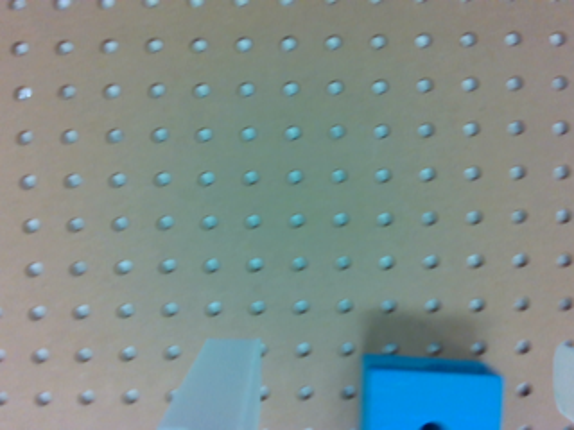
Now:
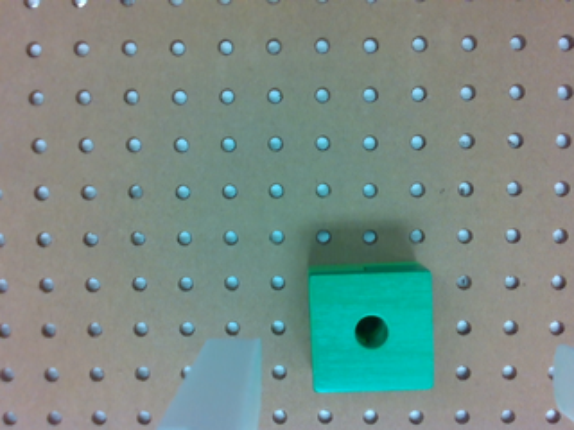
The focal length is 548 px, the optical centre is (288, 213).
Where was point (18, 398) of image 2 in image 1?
out of view
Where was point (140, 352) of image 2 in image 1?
out of view
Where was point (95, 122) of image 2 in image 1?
out of view
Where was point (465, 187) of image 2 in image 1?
out of view
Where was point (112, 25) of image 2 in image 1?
out of view
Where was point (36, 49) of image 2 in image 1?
out of view
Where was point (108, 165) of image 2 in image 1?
out of view
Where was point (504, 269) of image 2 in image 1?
out of view
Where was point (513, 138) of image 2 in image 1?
out of view
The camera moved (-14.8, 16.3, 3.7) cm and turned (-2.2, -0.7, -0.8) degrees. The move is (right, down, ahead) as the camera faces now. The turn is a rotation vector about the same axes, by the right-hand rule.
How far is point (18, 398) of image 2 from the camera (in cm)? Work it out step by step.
Same point in image 1: out of view, so can't triangulate
Estimated depth ≈ 29.8 cm
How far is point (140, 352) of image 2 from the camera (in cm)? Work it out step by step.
Same point in image 1: out of view, so can't triangulate
Estimated depth ≈ 29.5 cm
